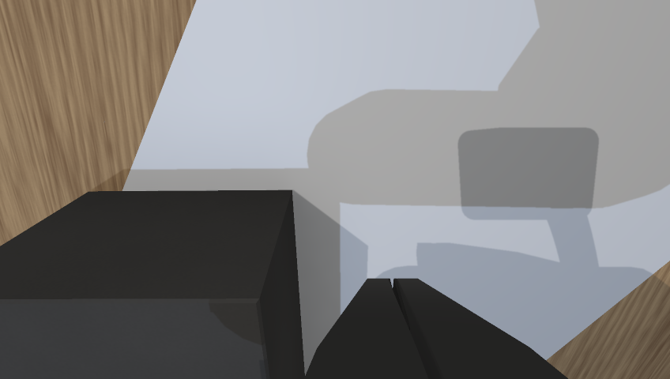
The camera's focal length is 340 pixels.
[request] Is the spot at pixel [220, 365] farther from the camera than the spot at pixel [31, 207], or is it the other way around?
[reply] spot at pixel [31, 207]
[request] Identify whichever of the spot at pixel [256, 353] and the spot at pixel [117, 16] lies farther from the camera.
[reply] spot at pixel [117, 16]
[request] I'd like the distance from the camera to the spot at pixel [291, 213]. [cm] Round it. Just the number.
[reply] 14
[request] If I drew a straight line from the spot at pixel [461, 249] to the spot at pixel [220, 365], how long would it be in cm? Round it. Just the number.
[reply] 11
[request] I'd like the distance from the camera to the spot at pixel [461, 249]. [cm] Round it. Just the number.
[reply] 16
[request] From the camera, how far is the spot at pixel [144, 151] in cm? Round it. Just the number.
[reply] 14
[request] how far is the spot at pixel [117, 16] from the spot at pixel [256, 353] in real life
[cm] Round it. Just the number.
[reply] 12
